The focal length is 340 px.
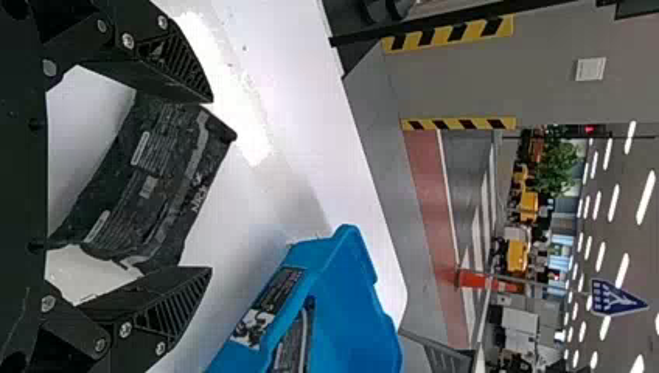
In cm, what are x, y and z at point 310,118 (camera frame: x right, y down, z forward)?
(-2.4, -8.2, 41.6)

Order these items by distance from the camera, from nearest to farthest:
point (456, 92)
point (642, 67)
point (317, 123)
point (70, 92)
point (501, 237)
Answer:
point (70, 92) < point (317, 123) < point (642, 67) < point (456, 92) < point (501, 237)

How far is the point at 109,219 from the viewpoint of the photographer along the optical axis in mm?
203

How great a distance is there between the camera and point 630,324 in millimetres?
5303

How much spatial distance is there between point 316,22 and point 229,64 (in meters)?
0.156

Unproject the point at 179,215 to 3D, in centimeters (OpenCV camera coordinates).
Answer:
(-10.9, 2.2, 24.3)

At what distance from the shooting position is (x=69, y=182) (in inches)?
8.27

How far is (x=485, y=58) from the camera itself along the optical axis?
6.692ft

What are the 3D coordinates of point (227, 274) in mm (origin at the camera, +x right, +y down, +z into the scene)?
(-99, 86, 324)

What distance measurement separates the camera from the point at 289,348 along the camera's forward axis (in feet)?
1.141

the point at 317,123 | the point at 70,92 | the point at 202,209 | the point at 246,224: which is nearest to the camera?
the point at 70,92

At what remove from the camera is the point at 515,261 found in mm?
7694

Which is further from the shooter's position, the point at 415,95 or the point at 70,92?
the point at 415,95

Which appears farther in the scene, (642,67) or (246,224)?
(642,67)

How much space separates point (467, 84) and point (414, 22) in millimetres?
997

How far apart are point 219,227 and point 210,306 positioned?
0.073m

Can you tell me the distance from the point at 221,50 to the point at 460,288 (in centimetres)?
550.6

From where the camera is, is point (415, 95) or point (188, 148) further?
point (415, 95)

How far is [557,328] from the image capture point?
294.44 inches

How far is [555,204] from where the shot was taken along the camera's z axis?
8.492 metres

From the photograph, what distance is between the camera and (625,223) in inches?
245.51

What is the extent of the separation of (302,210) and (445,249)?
410.0cm

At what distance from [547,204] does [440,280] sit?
605.2cm
